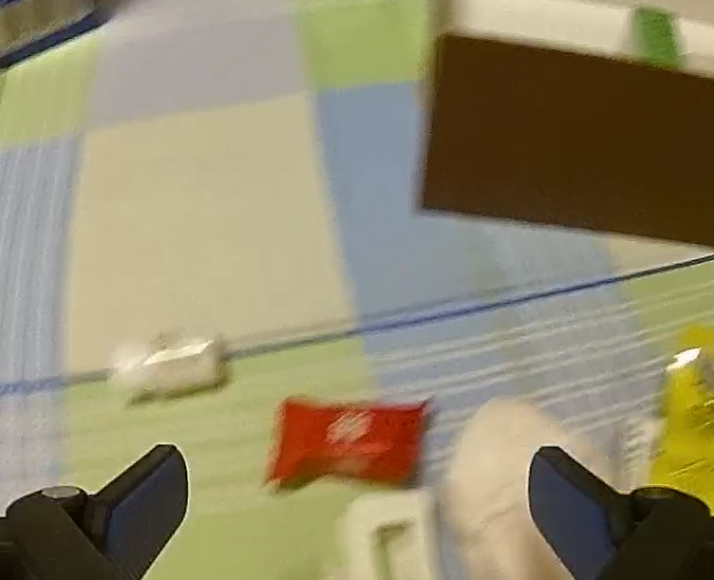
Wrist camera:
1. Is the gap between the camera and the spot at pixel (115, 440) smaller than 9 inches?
No.
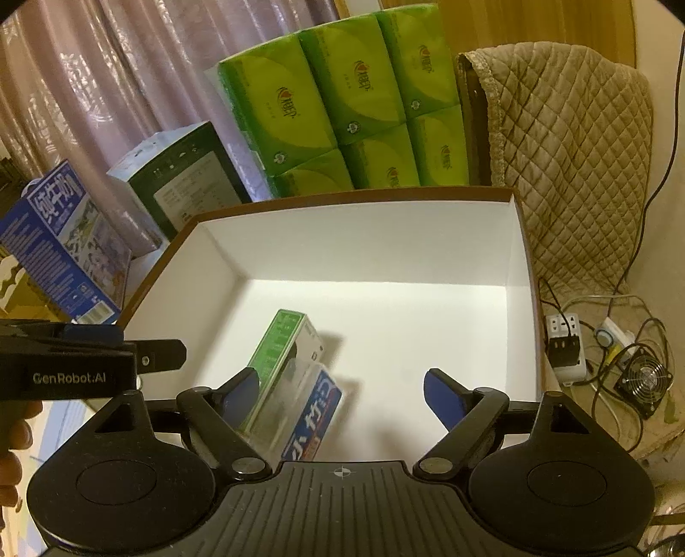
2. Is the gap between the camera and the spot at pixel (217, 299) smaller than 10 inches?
No.
